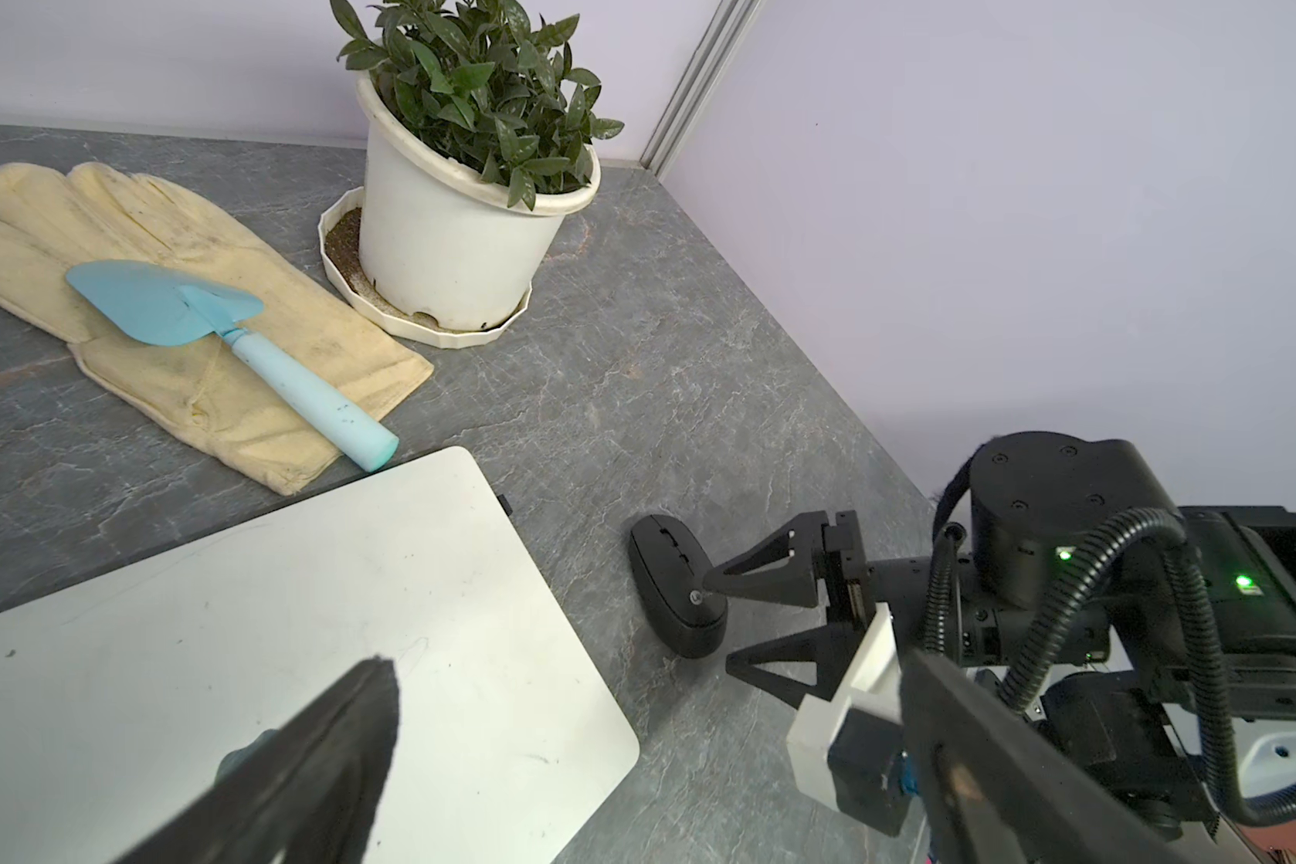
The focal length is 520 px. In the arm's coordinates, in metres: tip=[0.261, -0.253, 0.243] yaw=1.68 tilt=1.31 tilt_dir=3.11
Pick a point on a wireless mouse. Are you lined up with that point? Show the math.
Wireless mouse: pixel (674, 587)
Where the gripper would land, going straight down: (404, 849)
Gap right in the image ≈ 0.132 m
Gap up in the image ≈ 0.136 m
Image right, in the arm's axes = (cos(yaw), sin(yaw)) = (cos(1.68), sin(1.68)) = (-0.109, 0.994)
Image up, in the arm's axes = (-sin(yaw), cos(yaw)) = (-0.994, -0.109)
Move = gap right × image right + gap up × image up = 0.132 × (-0.109, 0.994) + 0.136 × (-0.994, -0.109) = (-0.150, 0.116) m
Target = tip + move = (0.261, -0.253) + (-0.150, 0.116) = (0.111, -0.137) m
Length of the move = √((-0.150)² + 0.116²) = 0.190 m
Lined up (within 0.02 m)? 0.190 ≥ 0.02, so no
